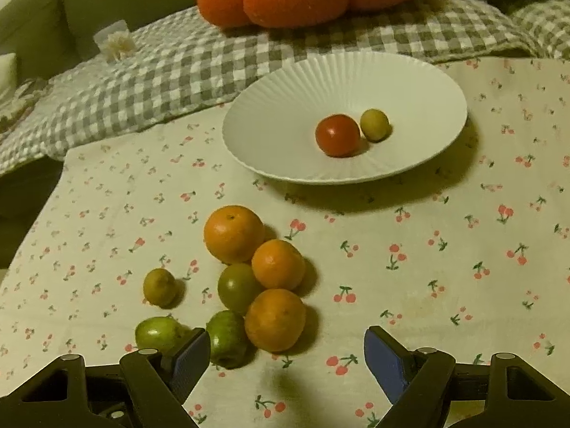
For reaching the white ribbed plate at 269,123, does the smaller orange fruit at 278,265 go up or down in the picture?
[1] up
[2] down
[1] up
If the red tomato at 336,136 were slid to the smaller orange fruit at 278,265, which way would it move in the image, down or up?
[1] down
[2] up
[1] down
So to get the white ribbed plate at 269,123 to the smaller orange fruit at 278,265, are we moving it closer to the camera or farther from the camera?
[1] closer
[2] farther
[1] closer
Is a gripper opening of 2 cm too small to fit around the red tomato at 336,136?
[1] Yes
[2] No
[1] Yes
